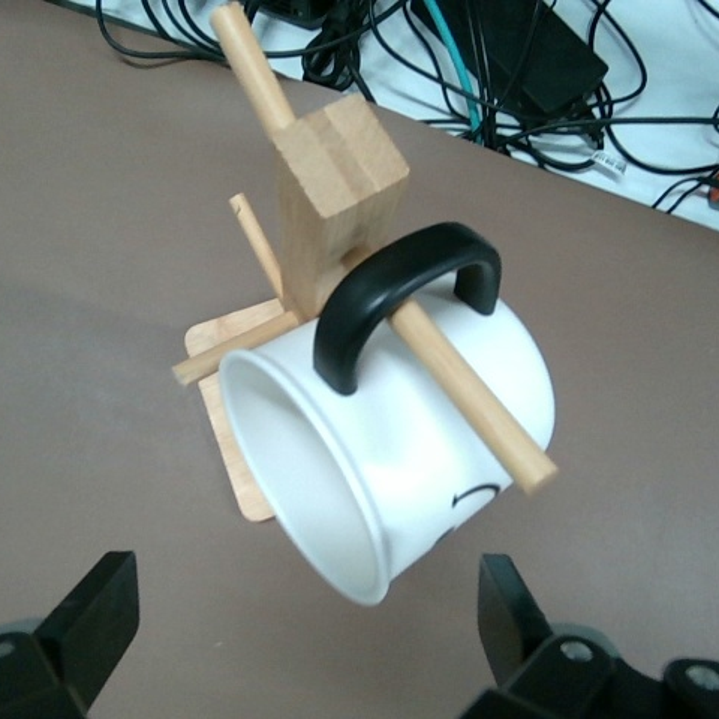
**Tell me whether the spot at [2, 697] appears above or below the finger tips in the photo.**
below

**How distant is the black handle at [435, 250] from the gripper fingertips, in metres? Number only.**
0.100

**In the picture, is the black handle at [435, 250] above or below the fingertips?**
above

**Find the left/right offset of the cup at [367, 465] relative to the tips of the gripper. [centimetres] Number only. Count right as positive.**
+1.7

